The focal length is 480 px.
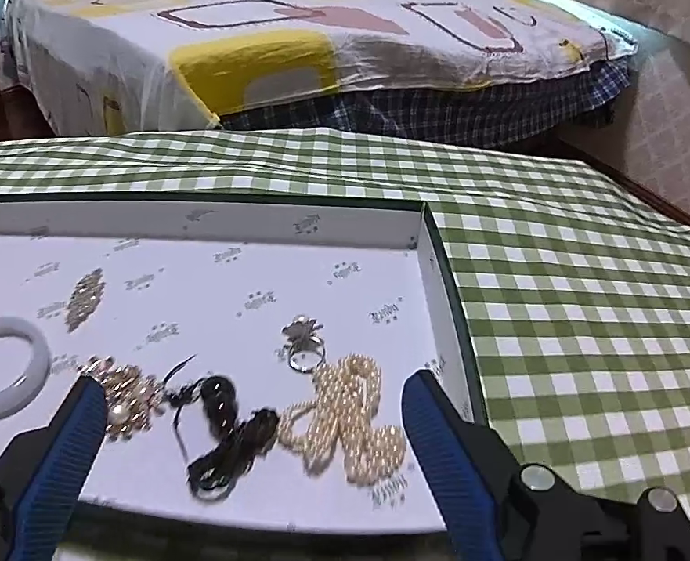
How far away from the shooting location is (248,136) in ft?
1.55

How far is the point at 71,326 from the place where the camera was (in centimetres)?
24.1

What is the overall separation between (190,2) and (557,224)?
74.2cm

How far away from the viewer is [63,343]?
23.1 cm

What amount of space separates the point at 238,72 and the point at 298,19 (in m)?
0.19

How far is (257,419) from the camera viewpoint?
20.2 centimetres

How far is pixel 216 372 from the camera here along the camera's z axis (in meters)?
0.23

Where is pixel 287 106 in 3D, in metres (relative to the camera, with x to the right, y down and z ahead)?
(-0.066, -0.212, 0.557)

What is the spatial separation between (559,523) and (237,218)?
0.892 feet

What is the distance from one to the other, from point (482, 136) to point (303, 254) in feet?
2.33

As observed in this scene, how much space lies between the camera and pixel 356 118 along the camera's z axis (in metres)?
0.62

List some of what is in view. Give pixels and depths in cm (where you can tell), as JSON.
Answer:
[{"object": "small metal brooch", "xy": [86, 298], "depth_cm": 25.8}, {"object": "pearl necklace", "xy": [345, 419]}, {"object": "black cord", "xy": [233, 443]}, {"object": "silver ring", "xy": [304, 342]}]

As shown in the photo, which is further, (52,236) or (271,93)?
(271,93)

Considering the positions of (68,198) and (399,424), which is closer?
(399,424)

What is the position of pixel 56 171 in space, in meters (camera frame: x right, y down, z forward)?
(-0.261, -0.100, 0.374)

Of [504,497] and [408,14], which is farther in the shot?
[408,14]

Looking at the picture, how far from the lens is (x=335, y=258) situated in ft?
1.01

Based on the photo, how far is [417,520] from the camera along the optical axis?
0.595ft
